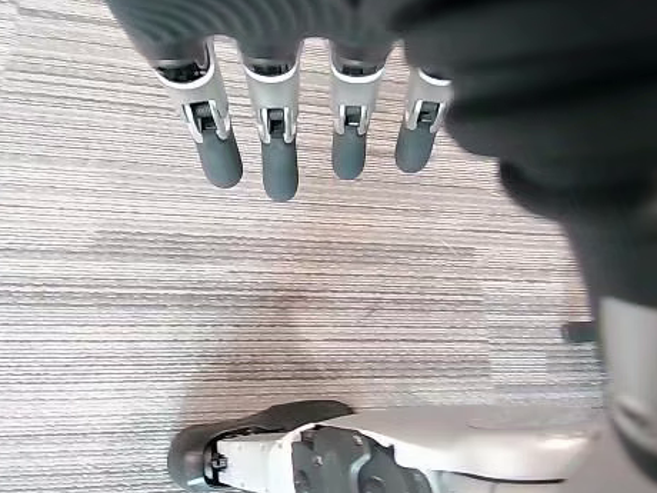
the depth at point x=242, y=365?
42.8 cm.
Camera-to-point x=56, y=366 range?
39.1 cm.
depth of point x=362, y=239
48.6 cm.
Less than 6 cm from the camera: is that where point x=356, y=99 is? Return a boolean.
False
what depth is point x=47, y=107 at
42.6 cm.
If I drew a straight line from point x=290, y=212 to point x=362, y=239, how long would it be?
8.6 cm.
What's the camera's distance to point x=170, y=209?
43.9 cm.
